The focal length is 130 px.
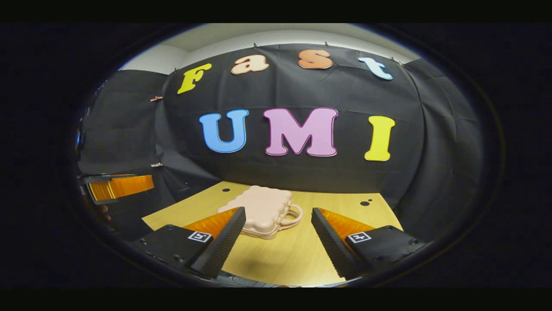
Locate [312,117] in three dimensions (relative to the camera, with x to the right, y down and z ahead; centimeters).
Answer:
(17.6, -26.3, 57.1)

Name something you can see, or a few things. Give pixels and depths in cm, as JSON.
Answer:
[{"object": "suitcase", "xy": [262, 208], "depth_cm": 43.2}, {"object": "black cloth wall", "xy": [302, 172], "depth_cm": 72.5}]

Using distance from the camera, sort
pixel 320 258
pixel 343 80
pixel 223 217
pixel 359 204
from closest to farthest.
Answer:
1. pixel 223 217
2. pixel 320 258
3. pixel 343 80
4. pixel 359 204

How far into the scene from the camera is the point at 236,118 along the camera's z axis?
65.4cm

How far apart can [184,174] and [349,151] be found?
1.048 meters

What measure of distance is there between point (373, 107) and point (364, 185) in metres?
0.530

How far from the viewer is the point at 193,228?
0.079m

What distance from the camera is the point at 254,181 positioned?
2.731 ft

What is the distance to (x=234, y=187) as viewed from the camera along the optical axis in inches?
32.07

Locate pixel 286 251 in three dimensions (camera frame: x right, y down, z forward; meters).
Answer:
(0.037, 0.340, 0.357)

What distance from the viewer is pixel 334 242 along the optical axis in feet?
0.234

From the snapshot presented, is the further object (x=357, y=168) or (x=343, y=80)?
(x=357, y=168)

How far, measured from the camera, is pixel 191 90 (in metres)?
0.545

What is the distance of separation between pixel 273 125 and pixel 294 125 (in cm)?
10.7

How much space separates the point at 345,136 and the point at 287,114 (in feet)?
1.041

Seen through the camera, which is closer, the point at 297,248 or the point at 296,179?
the point at 297,248

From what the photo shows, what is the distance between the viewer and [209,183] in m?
0.888

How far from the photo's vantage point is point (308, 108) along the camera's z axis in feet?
1.826
